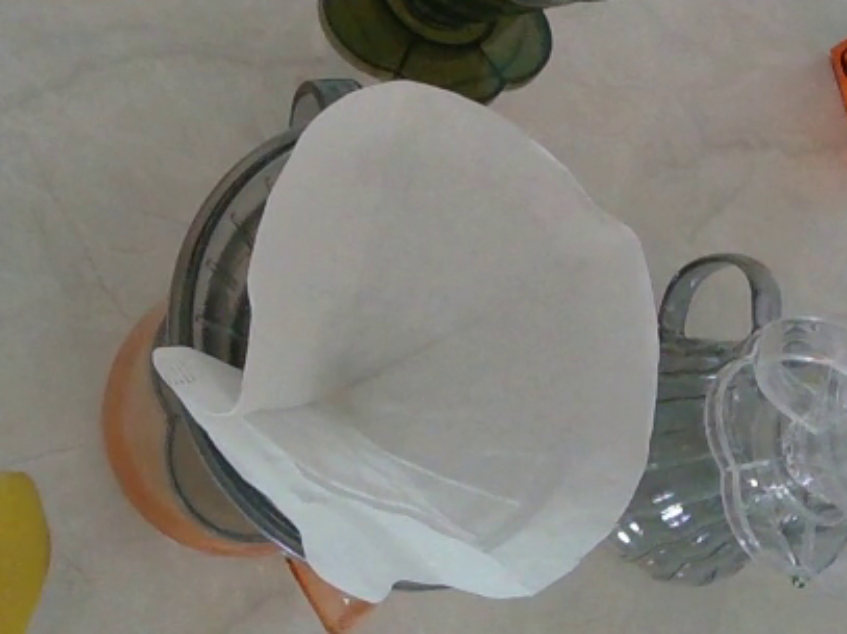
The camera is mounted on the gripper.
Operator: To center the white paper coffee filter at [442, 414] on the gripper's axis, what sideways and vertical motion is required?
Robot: 0.1cm to the left, 6.7cm down
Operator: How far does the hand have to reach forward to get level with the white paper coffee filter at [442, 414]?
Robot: 9.7cm
